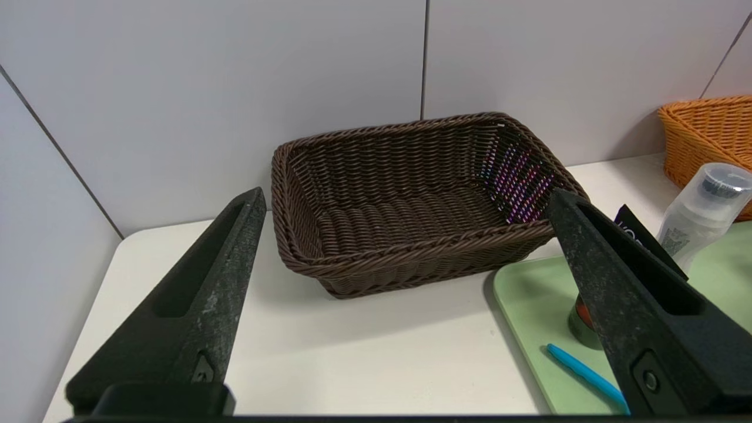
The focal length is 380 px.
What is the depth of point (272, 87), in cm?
40.1
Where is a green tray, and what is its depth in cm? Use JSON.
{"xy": [533, 284], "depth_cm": 40.4}
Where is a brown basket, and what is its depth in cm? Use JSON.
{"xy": [411, 200], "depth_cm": 49.8}
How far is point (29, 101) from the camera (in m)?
0.363
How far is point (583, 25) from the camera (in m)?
0.421
